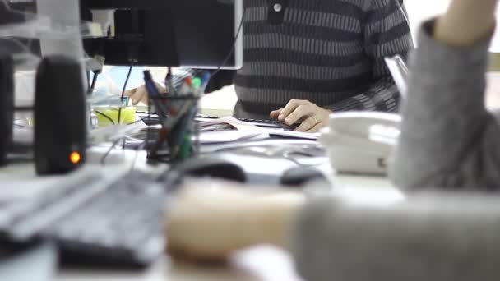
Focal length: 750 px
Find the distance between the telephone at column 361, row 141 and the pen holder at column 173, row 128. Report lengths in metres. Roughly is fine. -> 0.3
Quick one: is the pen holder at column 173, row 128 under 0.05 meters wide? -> nope
